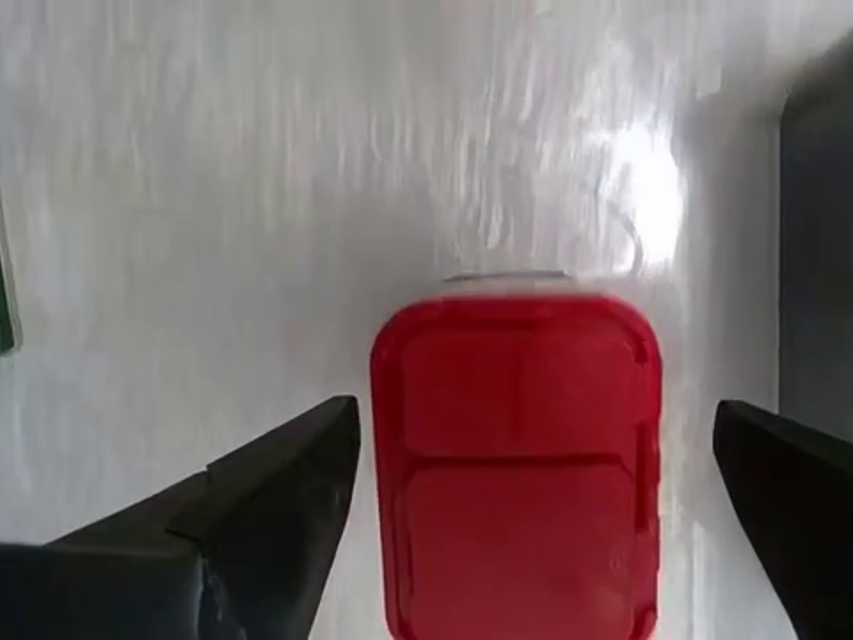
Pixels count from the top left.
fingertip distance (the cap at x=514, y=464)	30 millimeters.
